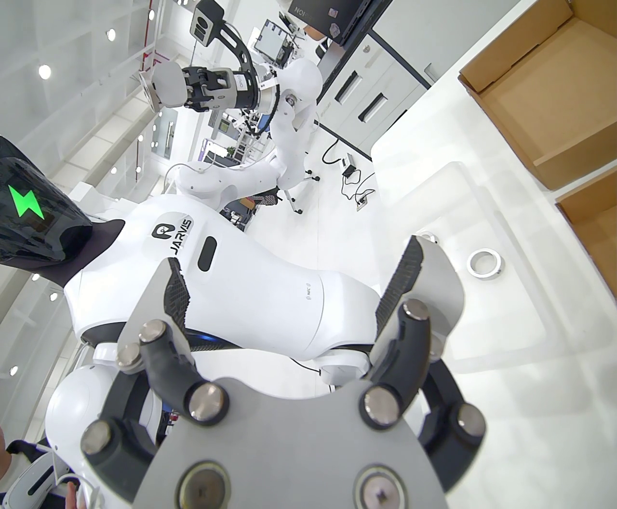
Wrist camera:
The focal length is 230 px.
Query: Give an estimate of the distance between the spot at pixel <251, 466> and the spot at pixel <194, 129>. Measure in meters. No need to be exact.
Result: Estimated: 6.3 meters.
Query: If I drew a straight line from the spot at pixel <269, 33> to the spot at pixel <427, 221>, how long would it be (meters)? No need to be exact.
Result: Straight line: 5.1 meters.
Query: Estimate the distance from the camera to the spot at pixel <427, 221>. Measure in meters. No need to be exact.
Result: I'd estimate 0.5 meters.
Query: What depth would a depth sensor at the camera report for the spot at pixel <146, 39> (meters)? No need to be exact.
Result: It's 4.8 meters away.
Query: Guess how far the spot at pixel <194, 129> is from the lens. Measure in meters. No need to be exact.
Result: That's 5.2 meters.
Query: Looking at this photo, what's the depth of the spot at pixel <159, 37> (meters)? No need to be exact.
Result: 5.0 meters, roughly.
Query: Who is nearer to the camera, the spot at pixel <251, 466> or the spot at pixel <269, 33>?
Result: The spot at pixel <251, 466>, it seems.
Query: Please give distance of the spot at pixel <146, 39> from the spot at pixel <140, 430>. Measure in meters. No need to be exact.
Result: Around 7.4 meters.
